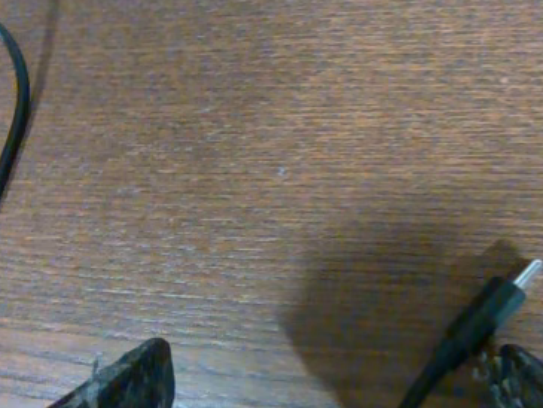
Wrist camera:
| farther item, the surface at (26, 179) vs the surface at (481, 58) | the surface at (26, 179) |
| the surface at (348, 301) z distance from camera | 0.111 m |
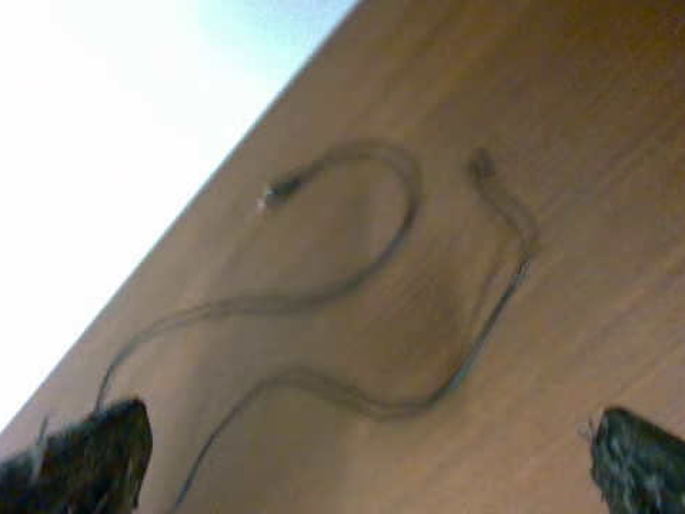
| farther item, the surface at (293, 249) vs the surface at (387, 280) | the surface at (293, 249) |
| the surface at (306, 43) z distance from camera | 0.404 m |
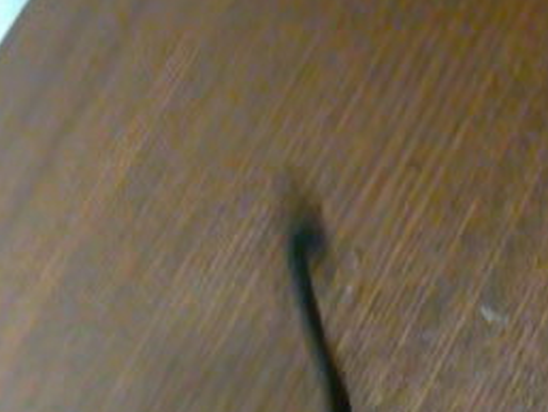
| farther item, the surface at (491, 227) vs the surface at (114, 173) | the surface at (114, 173) |
| the surface at (387, 216) z distance from camera | 0.151 m |
